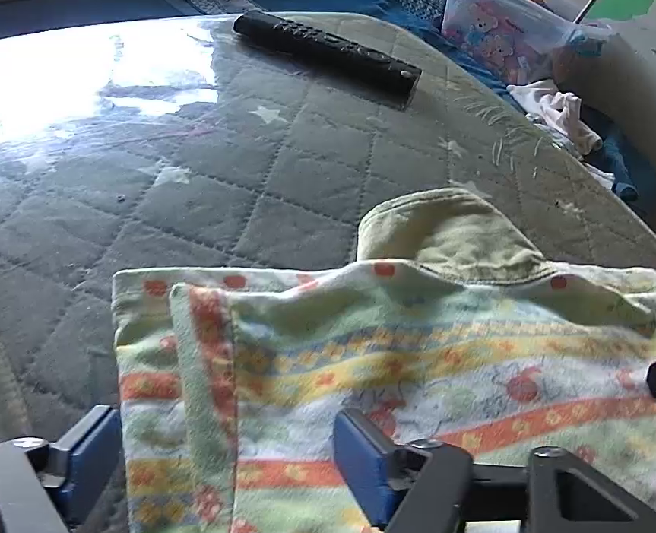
- From the camera's point of view, which is nearer: pixel <581, 312> or pixel <521, 132>?
- Pixel <581, 312> is closest.
- What's nearer the camera in this picture, pixel <274, 129> or pixel <293, 48>?
- I'd say pixel <274, 129>.
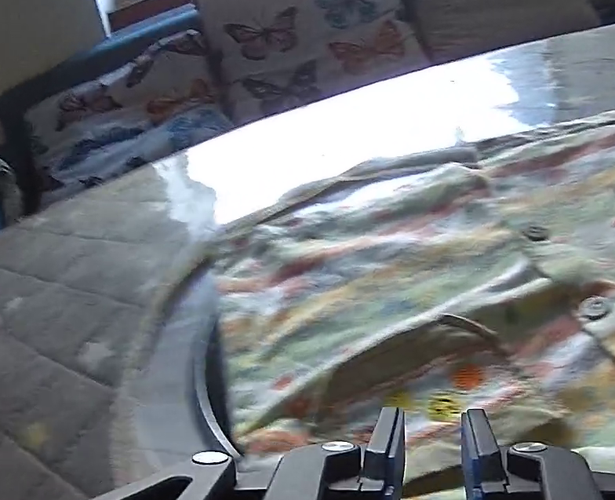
- What's nearer the camera in this picture, pixel <382, 143> or pixel <197, 65>?
- I'd say pixel <382, 143>.
